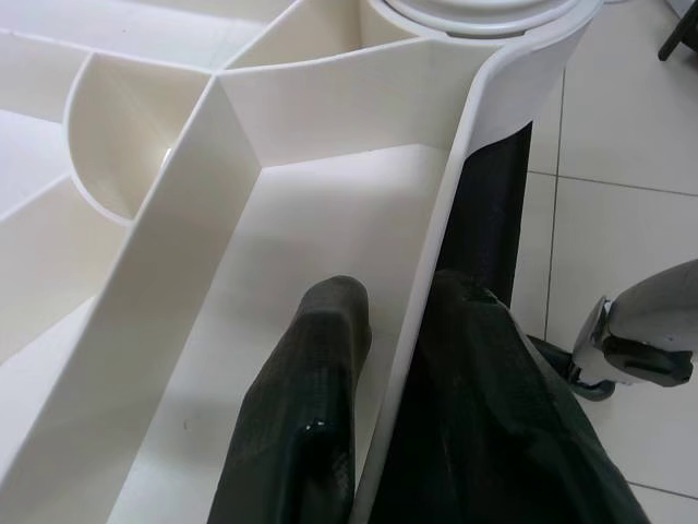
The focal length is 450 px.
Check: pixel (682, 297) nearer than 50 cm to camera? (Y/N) Y
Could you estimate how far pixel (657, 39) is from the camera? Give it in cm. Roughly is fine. 92 cm
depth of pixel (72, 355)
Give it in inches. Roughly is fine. 4 in
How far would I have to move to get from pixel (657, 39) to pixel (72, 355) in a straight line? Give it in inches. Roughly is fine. 46 in
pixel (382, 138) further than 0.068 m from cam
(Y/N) Y
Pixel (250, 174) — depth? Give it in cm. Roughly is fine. 14 cm
